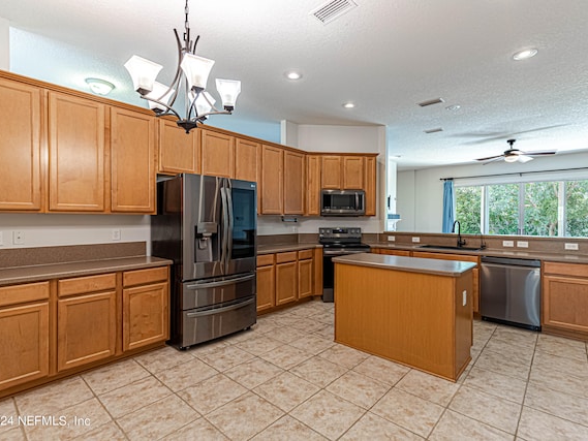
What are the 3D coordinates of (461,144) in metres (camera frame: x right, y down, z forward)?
(3.51, -1.60, 6.29)

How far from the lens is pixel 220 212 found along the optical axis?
10.7ft

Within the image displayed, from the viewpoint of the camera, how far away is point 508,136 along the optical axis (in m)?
5.71

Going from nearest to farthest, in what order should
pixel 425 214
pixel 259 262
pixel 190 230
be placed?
pixel 190 230 < pixel 259 262 < pixel 425 214

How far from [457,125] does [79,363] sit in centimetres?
579

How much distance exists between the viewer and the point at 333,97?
13.1 ft

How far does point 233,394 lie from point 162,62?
3059mm

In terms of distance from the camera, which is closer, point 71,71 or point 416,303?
point 416,303

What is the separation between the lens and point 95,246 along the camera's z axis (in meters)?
3.16

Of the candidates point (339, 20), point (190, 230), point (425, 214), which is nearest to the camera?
point (339, 20)

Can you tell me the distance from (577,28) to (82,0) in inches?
148

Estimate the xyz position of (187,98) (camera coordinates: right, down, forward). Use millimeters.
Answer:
(-724, -835, 2147)

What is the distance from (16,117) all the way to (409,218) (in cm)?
957

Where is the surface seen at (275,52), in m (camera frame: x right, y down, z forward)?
(-0.17, -1.57, 2.88)

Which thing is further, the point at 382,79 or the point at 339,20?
the point at 382,79

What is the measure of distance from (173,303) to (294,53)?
2.69 meters

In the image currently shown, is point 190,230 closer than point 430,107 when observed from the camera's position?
Yes

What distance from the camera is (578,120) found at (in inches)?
180

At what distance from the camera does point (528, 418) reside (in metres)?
1.94

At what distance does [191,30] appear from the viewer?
2563 mm

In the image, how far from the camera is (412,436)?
182 cm

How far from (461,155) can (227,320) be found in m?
6.82

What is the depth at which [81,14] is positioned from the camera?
2.40m
